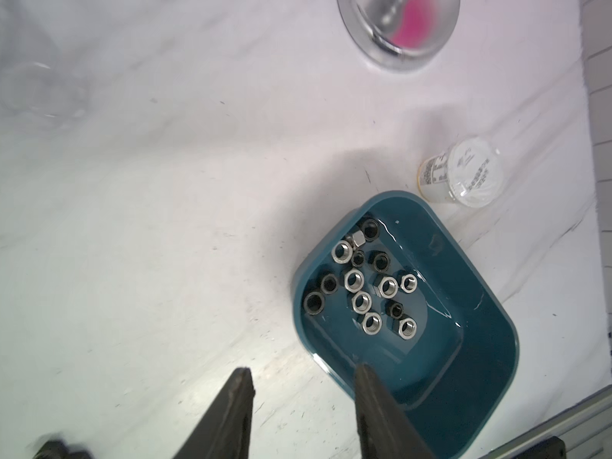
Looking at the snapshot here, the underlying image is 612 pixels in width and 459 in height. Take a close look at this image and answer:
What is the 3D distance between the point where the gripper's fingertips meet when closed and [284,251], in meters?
0.174

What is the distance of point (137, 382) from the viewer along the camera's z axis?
0.228 m

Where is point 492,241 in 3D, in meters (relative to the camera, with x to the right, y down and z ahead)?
(0.241, 0.015, 0.349)

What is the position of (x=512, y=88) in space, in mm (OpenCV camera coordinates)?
(267, -171, 350)

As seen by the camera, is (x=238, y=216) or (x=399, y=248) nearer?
(x=238, y=216)

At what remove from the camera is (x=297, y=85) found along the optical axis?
0.264 m

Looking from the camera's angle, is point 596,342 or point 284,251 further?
point 596,342

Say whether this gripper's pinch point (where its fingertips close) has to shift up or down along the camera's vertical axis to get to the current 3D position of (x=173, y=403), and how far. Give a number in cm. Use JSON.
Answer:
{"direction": "down", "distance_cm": 10.4}

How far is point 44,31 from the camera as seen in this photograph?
0.199 metres

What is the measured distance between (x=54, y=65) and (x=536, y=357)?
2.084 ft

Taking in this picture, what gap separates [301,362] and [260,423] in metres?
0.070

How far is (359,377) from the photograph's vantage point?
0.086 metres

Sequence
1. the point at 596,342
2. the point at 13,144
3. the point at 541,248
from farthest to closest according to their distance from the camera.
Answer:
the point at 596,342, the point at 541,248, the point at 13,144

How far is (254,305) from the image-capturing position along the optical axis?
0.258m

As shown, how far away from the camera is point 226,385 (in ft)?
0.265

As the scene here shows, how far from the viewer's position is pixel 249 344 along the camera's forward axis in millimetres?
258

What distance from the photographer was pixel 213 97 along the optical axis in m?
0.240

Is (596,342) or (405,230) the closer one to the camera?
(405,230)

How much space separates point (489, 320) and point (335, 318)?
16.3cm

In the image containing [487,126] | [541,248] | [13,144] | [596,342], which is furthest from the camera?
[596,342]

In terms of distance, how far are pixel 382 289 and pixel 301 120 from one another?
19.0 centimetres

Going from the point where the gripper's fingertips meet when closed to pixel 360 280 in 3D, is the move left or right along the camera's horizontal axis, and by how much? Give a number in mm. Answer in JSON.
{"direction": "right", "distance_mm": 63}

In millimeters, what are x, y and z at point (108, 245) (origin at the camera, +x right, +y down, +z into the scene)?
(-174, 14, 218)

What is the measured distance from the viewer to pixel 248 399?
0.303ft

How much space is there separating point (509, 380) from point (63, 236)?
0.430 metres

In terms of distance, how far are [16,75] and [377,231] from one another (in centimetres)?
33.9

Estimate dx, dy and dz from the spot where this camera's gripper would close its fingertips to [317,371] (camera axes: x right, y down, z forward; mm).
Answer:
(17, 95, 186)
